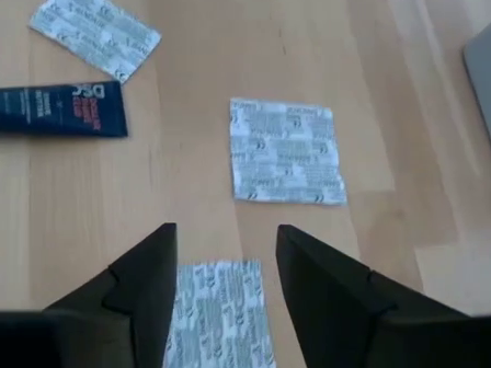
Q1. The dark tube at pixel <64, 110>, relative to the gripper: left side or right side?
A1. left

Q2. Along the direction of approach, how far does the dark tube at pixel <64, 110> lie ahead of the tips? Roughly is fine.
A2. 15cm

